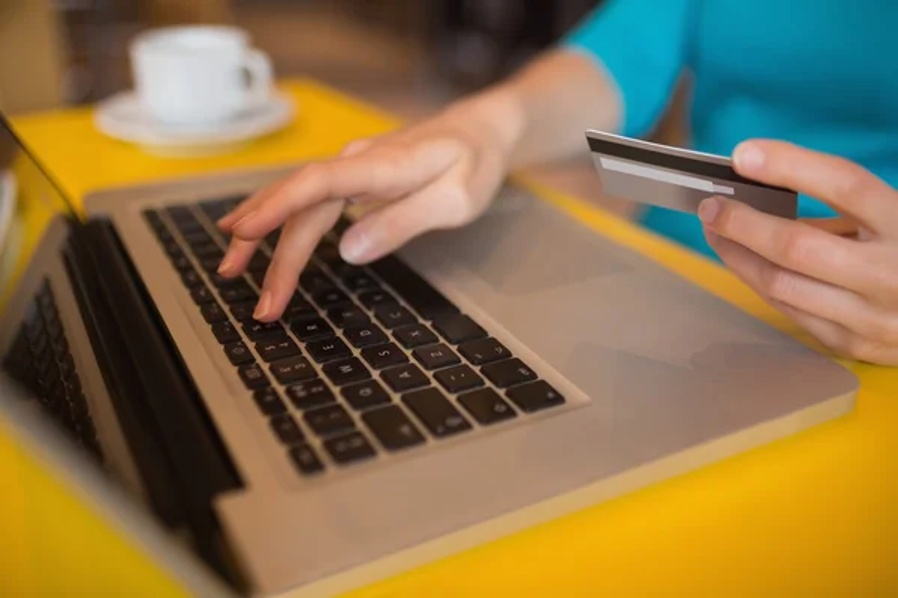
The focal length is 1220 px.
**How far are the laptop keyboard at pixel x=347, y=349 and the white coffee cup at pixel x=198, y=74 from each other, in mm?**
About 406 millimeters.

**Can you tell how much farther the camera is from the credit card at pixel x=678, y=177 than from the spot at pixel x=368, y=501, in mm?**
About 76 millimeters.

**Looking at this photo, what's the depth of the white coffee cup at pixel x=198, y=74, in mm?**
About 875 millimeters.

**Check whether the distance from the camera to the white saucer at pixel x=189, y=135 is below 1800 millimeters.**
Yes.

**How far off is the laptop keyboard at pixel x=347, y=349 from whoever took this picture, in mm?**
About 540 millimeters.

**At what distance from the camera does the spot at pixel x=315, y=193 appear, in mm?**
About 601 millimeters.

